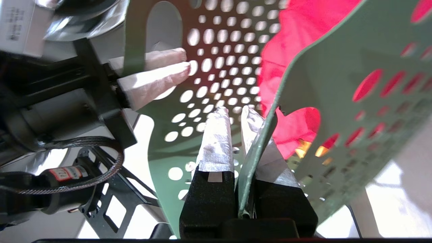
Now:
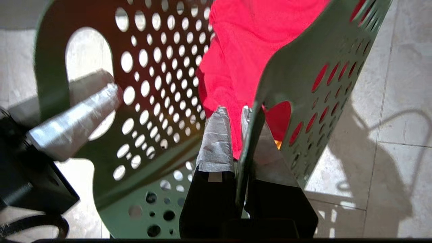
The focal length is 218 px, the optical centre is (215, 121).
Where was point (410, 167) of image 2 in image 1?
out of view
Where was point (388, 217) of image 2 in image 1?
out of view
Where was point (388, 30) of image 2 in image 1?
out of view
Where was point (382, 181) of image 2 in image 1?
out of view
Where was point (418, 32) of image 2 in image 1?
out of view
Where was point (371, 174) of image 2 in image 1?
out of view
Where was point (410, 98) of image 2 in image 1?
out of view
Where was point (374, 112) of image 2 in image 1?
out of view
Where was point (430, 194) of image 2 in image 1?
out of view
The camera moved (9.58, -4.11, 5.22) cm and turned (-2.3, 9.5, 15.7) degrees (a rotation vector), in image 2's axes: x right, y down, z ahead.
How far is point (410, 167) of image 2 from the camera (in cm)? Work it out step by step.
In image 1: out of view, so can't triangulate
Depth ≈ 58.5 cm
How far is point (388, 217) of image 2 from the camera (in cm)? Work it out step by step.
In image 1: out of view, so can't triangulate
Depth ≈ 60.9 cm
